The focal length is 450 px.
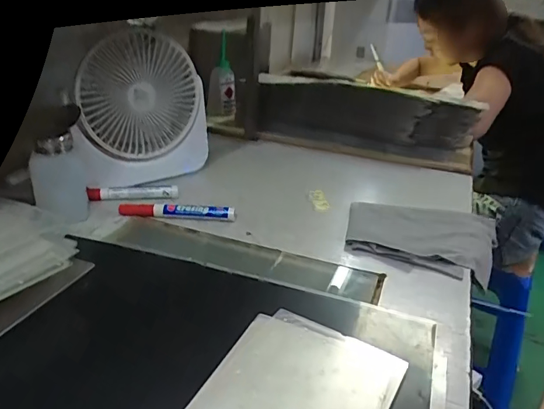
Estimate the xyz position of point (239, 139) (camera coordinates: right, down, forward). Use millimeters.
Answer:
(-61, -122, 847)

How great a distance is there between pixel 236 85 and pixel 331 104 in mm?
235

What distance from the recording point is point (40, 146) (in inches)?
19.84

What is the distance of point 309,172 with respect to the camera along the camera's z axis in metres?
0.74

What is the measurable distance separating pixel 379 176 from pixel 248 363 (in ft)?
1.62

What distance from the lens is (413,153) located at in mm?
820

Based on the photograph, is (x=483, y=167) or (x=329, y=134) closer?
(x=329, y=134)

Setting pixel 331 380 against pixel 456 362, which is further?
pixel 456 362

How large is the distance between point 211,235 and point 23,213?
7.61 inches

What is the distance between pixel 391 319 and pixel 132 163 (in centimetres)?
40.5

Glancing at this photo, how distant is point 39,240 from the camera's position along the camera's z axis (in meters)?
0.40

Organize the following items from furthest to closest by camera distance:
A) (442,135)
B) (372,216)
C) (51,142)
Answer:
1. (442,135)
2. (372,216)
3. (51,142)

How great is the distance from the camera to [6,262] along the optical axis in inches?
14.40

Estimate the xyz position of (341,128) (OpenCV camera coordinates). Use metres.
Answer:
(0.135, -0.148, 0.871)

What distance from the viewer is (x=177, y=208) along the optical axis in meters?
0.55

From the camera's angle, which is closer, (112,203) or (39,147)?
(39,147)

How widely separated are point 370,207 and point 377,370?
0.967 ft

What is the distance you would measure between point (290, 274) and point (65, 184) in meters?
0.29

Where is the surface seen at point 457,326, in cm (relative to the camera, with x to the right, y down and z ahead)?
(16.2, 10.7, 39.0)

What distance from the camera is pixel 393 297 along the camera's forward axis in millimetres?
431

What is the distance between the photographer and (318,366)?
1.067 feet

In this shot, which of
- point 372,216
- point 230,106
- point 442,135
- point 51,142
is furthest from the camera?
point 230,106

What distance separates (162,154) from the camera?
637 mm
